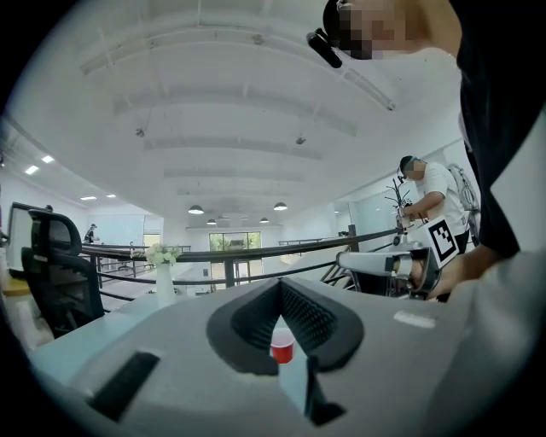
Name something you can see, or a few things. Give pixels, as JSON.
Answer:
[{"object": "pink-red cup", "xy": [282, 346]}]

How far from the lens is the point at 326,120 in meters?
2.476

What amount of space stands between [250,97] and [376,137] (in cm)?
310.8

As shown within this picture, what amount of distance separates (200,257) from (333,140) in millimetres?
4138

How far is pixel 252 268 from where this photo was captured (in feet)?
23.715

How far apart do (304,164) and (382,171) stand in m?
2.531

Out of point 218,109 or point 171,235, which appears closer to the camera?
point 218,109

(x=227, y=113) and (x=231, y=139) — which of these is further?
(x=231, y=139)

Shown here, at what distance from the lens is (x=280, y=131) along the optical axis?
2996 millimetres

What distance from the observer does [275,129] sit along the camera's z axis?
9.504ft

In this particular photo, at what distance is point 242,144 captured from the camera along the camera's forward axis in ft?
10.871

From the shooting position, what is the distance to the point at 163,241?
160.65 inches

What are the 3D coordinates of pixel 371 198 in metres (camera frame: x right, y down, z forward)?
(3.549, -0.694, 4.172)

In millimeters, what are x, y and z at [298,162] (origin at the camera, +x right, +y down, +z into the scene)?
(748, -1897, 4261)

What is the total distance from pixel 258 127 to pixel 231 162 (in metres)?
1.622

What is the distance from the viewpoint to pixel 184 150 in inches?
119.76

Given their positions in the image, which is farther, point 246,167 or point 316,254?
point 246,167

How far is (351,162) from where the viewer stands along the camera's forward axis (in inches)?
131.93
